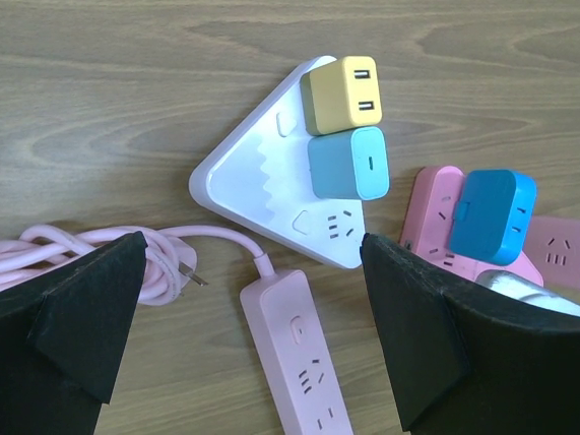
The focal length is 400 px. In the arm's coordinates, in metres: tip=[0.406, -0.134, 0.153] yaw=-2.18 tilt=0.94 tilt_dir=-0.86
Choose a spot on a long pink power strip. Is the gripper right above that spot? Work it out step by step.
Long pink power strip: pixel (280, 312)
Spot straight below the gripper: (202, 222)
Gap right in the image ~ 0.048 m
Gap up in the image ~ -0.060 m
Image right, in the arm's axes = (cos(yaw), sin(yaw)) = (cos(-2.18), sin(-2.18)) = (-0.572, -0.820)
Image up, in the arm's axes = (-sin(yaw), cos(yaw)) = (0.820, -0.572)
Move = gap right * image right + gap up * image up = 0.048 * (-0.572, -0.820) + (-0.060) * (0.820, -0.572) = (-0.077, -0.005) m
Goal = tip + move = (0.406, -0.134) + (-0.077, -0.005) = (0.329, -0.139) m
Length of the move = sqrt((-0.077)**2 + (-0.005)**2) = 0.077 m
Lined up (within 0.02 m)? 0.077 >= 0.02, so no
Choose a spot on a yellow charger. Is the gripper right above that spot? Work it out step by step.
Yellow charger: pixel (341, 100)
Spot straight below the gripper: (202, 222)
Gap right in the image ~ 0.069 m
Gap up in the image ~ 0.072 m
Image right, in the arm's axes = (cos(yaw), sin(yaw)) = (cos(-2.18), sin(-2.18)) = (-0.572, -0.820)
Image up, in the arm's axes = (-sin(yaw), cos(yaw)) = (0.820, -0.572)
Move = gap right * image right + gap up * image up = 0.069 * (-0.572, -0.820) + 0.072 * (0.820, -0.572) = (0.020, -0.098) m
Goal = tip + move = (0.406, -0.134) + (0.020, -0.098) = (0.426, -0.232) m
Length of the move = sqrt(0.020**2 + (-0.098)**2) = 0.100 m
Lined up (within 0.02 m)? 0.100 >= 0.02, so no
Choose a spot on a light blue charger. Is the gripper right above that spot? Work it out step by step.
Light blue charger: pixel (348, 161)
Spot straight below the gripper: (202, 222)
Gap right in the image ~ 0.075 m
Gap up in the image ~ 0.036 m
Image right, in the arm's axes = (cos(yaw), sin(yaw)) = (cos(-2.18), sin(-2.18)) = (-0.572, -0.820)
Image up, in the arm's axes = (-sin(yaw), cos(yaw)) = (0.820, -0.572)
Move = gap right * image right + gap up * image up = 0.075 * (-0.572, -0.820) + 0.036 * (0.820, -0.572) = (-0.013, -0.082) m
Goal = tip + move = (0.406, -0.134) + (-0.013, -0.082) = (0.393, -0.216) m
Length of the move = sqrt((-0.013)**2 + (-0.082)**2) = 0.083 m
Lined up (within 0.02 m)? 0.083 >= 0.02, so no
